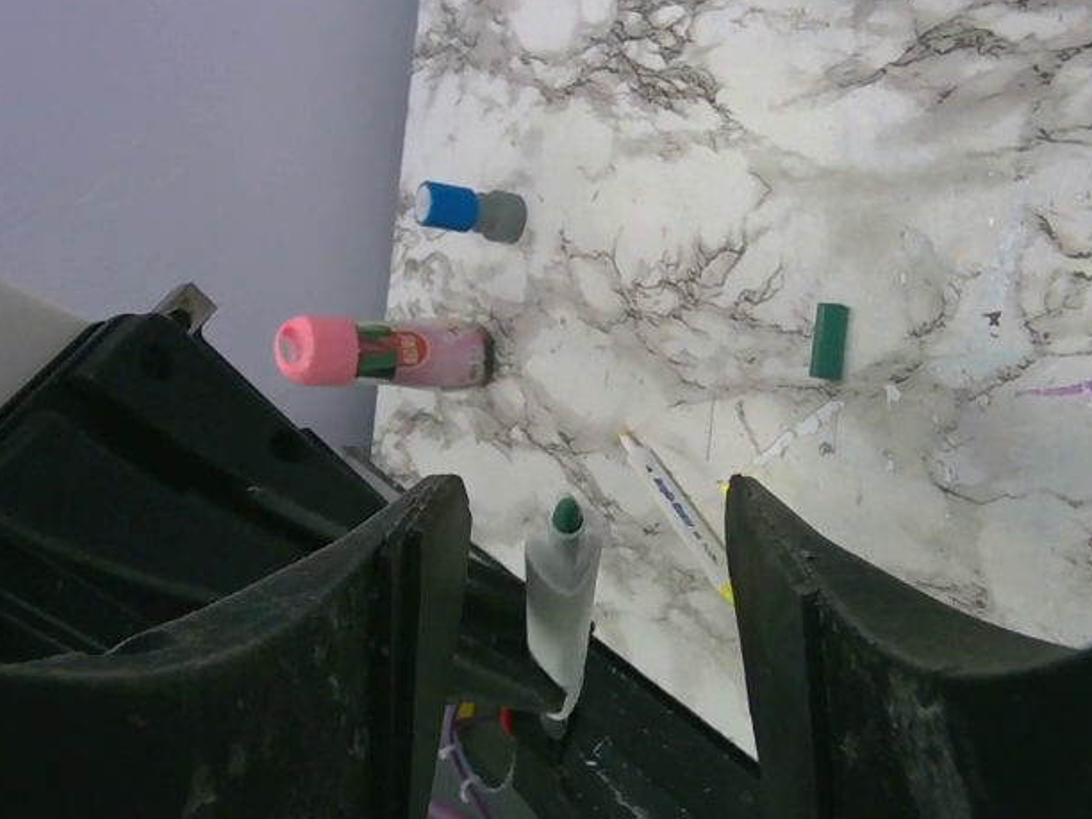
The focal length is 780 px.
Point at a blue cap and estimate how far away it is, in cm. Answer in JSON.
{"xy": [446, 202], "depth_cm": 46.2}
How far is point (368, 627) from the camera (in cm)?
9.2
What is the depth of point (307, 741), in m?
0.076
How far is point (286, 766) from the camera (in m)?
0.071
